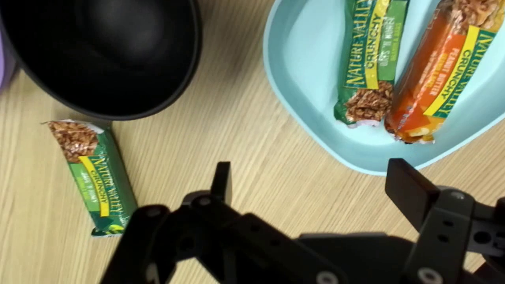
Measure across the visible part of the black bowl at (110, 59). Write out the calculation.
True size ≈ 10.7 cm
Opposite edges: (20, 60), (199, 60)
Apparent size = 199 − 20 = 179 px
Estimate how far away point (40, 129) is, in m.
0.274
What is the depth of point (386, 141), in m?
0.264
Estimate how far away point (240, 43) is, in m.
0.233
